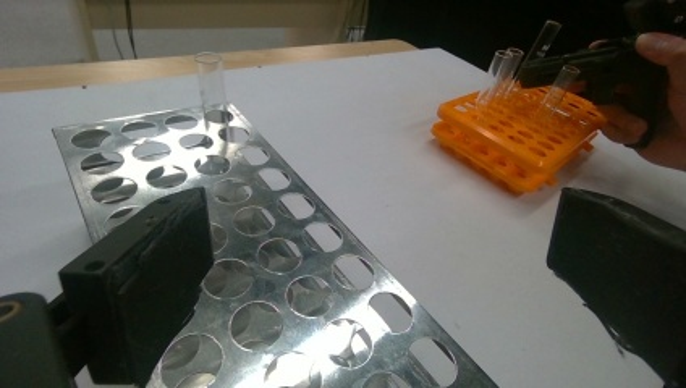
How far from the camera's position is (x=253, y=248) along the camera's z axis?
15.0cm

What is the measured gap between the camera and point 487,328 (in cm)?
22.8

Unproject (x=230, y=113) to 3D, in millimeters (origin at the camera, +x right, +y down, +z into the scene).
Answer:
(-72, -52, 229)

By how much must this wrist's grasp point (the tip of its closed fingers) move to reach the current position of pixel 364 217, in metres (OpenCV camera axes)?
(0.009, 0.013, 0.174)

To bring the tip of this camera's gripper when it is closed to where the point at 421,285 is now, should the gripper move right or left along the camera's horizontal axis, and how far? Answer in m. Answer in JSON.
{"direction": "right", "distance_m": 0.046}

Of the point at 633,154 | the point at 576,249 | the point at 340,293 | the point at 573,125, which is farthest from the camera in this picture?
the point at 633,154

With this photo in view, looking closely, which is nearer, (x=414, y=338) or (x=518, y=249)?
(x=414, y=338)

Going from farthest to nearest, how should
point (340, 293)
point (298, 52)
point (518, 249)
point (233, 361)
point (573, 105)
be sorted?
point (298, 52)
point (573, 105)
point (518, 249)
point (340, 293)
point (233, 361)

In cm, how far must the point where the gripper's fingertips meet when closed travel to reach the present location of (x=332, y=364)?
5.4

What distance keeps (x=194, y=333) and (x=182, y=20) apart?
5.327 feet

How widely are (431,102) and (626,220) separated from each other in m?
0.439

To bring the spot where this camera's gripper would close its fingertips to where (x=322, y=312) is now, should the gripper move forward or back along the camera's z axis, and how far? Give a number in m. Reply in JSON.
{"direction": "forward", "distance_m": 0.021}

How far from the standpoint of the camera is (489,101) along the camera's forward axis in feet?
1.143

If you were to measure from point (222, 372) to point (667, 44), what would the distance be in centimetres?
41.8

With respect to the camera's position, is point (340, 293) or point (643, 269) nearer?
point (643, 269)

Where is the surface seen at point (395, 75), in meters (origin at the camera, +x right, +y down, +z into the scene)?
(0.084, -0.182, 0.541)

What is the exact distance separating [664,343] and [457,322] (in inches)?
6.72

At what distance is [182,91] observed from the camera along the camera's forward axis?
38.0 cm

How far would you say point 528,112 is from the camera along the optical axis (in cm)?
40.0

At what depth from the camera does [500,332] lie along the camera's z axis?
22.8cm

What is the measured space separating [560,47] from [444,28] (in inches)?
18.88

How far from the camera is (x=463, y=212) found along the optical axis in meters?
0.317

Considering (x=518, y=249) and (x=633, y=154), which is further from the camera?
(x=633, y=154)

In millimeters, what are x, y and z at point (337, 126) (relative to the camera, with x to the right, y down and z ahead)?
(-4, -73, 387)

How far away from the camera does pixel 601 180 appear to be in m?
0.410

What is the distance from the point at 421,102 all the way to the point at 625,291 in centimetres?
43.7

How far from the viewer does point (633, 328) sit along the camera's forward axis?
72 millimetres
